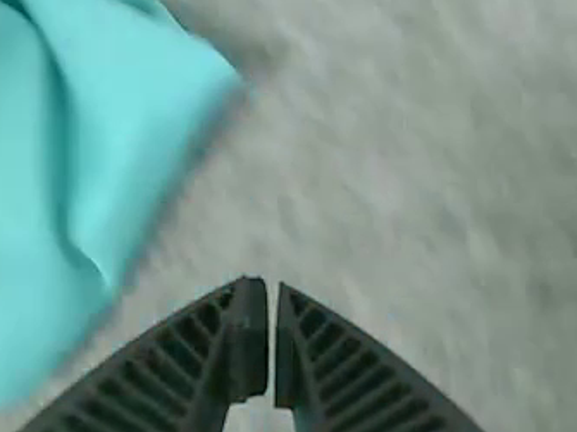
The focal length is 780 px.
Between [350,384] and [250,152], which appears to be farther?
[250,152]

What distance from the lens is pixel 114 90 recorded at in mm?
236

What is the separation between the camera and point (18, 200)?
0.250 metres

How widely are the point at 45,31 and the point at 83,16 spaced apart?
14 millimetres

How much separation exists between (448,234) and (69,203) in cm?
13.6

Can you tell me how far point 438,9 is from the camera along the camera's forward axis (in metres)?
0.282

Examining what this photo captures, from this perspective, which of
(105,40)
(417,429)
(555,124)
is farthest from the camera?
(555,124)

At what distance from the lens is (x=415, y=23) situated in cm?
28.2

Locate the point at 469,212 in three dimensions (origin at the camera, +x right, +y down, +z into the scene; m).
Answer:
(0.068, -0.001, 0.291)

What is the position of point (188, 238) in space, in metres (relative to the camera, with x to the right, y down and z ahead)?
(-0.036, 0.008, 0.279)

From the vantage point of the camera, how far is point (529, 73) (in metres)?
0.289

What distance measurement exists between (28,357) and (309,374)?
177 millimetres

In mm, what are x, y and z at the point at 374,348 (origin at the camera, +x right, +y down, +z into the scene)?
(13, 19, 114)

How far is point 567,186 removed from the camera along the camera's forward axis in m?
0.295

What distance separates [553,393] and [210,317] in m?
0.217

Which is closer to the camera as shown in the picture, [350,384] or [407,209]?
[350,384]

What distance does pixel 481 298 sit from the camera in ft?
0.968

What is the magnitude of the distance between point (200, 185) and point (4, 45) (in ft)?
0.260

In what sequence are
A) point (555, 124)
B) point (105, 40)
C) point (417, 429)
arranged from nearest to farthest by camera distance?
point (417, 429) → point (105, 40) → point (555, 124)

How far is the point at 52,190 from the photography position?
9.84 inches

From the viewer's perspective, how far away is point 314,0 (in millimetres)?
276

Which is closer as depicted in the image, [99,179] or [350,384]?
[350,384]

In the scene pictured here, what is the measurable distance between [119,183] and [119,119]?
0.021 meters
